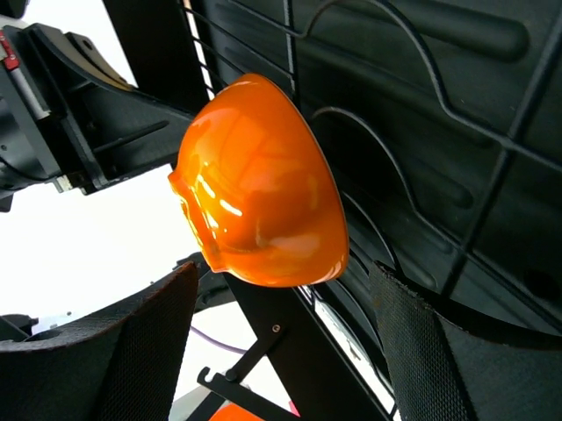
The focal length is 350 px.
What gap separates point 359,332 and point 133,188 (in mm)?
612

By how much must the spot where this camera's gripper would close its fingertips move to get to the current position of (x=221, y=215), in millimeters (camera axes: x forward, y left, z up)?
(4, 28, 18)

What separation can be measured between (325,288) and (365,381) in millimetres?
81

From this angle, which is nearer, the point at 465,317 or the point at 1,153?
the point at 465,317

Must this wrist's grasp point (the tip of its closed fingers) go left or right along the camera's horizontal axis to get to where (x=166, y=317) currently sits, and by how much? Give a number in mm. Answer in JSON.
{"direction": "left", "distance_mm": 36}

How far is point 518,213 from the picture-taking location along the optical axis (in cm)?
11.7

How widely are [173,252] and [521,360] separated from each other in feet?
2.87

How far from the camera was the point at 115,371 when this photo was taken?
0.07 m

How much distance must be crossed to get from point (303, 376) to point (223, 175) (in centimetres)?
16.3

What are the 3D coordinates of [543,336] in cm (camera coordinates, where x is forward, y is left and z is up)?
(7.1, -5.3, -2.5)

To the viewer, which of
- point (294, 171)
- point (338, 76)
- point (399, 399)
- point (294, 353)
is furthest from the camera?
point (294, 353)

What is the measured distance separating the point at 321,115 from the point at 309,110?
0.01 m

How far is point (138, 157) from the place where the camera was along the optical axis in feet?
0.77

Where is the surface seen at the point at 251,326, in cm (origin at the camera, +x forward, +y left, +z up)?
(27.1, 2.9, -8.7)

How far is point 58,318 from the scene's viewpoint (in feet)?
1.44

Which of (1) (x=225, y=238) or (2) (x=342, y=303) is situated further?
(2) (x=342, y=303)

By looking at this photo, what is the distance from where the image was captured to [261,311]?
277 mm

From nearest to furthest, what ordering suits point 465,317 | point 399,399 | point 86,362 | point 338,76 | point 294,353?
1. point 86,362
2. point 465,317
3. point 399,399
4. point 338,76
5. point 294,353

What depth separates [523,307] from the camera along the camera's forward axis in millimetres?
132

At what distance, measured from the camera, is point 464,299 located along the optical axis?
6.23 inches

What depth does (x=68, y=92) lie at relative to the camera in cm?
20.4

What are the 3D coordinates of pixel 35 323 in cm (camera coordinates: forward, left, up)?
(43.8, 32.4, -13.8)

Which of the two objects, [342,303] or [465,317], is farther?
[342,303]

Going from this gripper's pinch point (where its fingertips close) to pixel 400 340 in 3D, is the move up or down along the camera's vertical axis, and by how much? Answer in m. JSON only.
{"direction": "down", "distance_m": 0.021}

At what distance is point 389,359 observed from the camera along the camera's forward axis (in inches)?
4.74

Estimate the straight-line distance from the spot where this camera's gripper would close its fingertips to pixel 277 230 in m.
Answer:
0.01

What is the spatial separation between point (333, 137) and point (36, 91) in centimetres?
16.9
